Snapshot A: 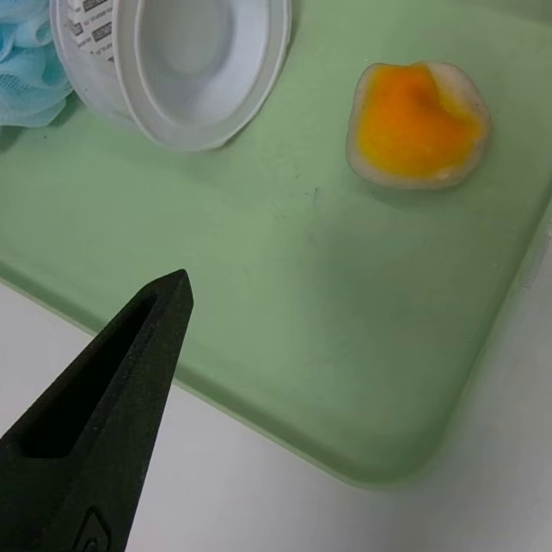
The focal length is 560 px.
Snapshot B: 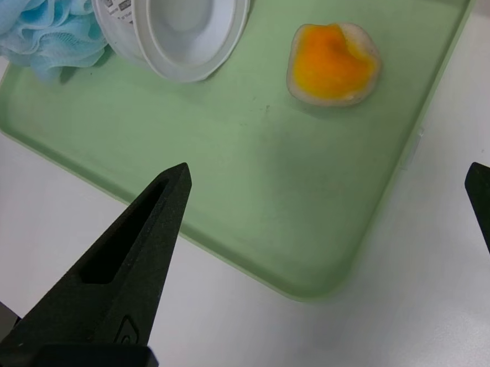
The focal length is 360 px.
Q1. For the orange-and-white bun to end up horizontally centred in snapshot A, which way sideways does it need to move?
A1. left

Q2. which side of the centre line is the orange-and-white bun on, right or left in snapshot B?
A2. right

